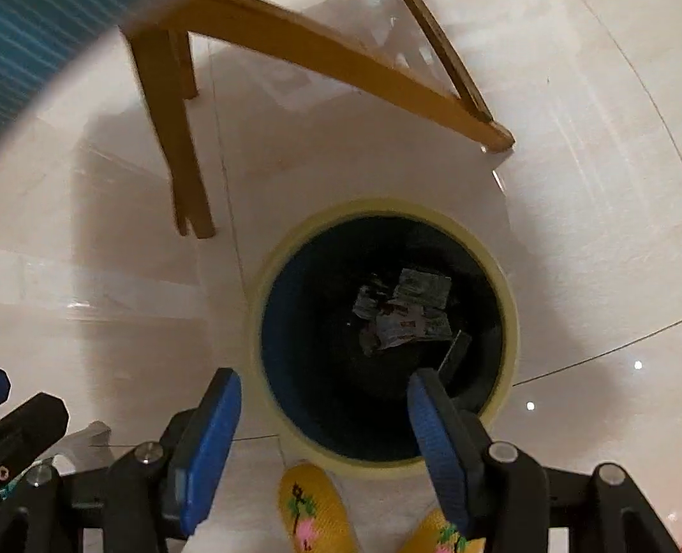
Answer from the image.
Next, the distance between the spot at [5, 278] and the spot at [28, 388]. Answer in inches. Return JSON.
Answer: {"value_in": 14.5}
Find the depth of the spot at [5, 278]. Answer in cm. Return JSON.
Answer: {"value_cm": 88.9}
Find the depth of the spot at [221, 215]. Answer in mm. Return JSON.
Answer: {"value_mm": 642}
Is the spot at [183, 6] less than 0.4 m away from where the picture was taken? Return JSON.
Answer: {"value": true}
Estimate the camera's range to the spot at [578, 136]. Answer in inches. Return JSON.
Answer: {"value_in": 18.7}
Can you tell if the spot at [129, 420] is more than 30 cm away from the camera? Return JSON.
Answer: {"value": true}
